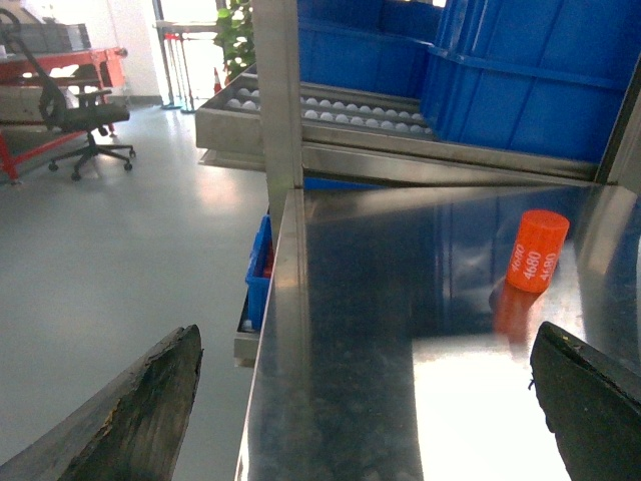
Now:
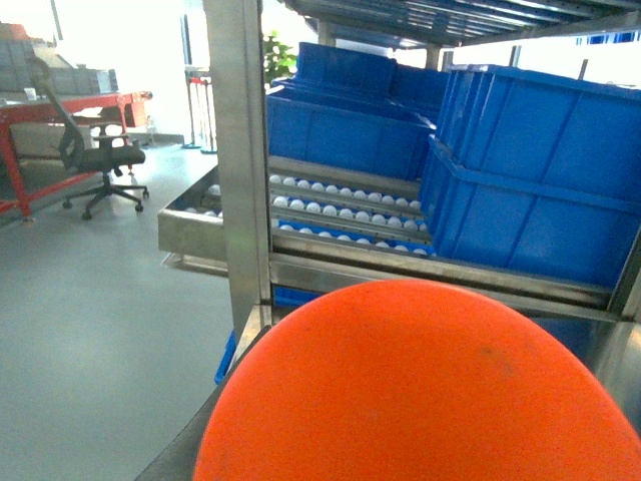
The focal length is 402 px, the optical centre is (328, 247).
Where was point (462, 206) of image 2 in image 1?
[468, 94]
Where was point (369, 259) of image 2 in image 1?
[387, 145]
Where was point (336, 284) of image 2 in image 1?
[361, 165]
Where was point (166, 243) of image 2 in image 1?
[204, 138]
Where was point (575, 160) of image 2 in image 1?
[568, 43]
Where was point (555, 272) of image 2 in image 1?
[549, 153]
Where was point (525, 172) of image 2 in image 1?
[523, 58]
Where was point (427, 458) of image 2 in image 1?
out of view
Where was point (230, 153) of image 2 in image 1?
[268, 38]
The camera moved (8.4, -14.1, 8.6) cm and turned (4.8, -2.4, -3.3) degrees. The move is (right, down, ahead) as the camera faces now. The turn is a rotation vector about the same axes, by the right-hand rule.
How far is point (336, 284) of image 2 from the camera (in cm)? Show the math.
Match in image 1: (361, 165)
Lens distortion: small
With the camera's turn undone = (361, 165) rotated by (-4.8, 2.4, 3.3) degrees = (381, 202)
Parallax in y = 202 - 284 = -82 px
Pixels from centre = 202 - 247 = -45 px
Depth = (focal length * move down - pixels from centre * move ahead) / parallax = (402 * (-14.1) - (-45) * 8.6) / (-82) = (-5668.2 - (-387)) / (-82) = -5281.2 / (-82) = 64.4 cm
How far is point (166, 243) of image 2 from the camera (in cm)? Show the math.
Match in image 1: (204, 138)
Lens distortion: small
With the camera's turn undone = (204, 138) rotated by (-4.8, 2.4, 3.3) degrees = (230, 168)
Parallax in y = 168 - 243 = -75 px
Pixels from centre = 168 - 247 = -79 px
Depth = (focal length * move down - pixels from centre * move ahead) / parallax = (402 * (-14.1) - (-79) * 8.6) / (-75) = (-5668.2 - (-679.4)) / (-75) = -4988.8 / (-75) = 66.5 cm
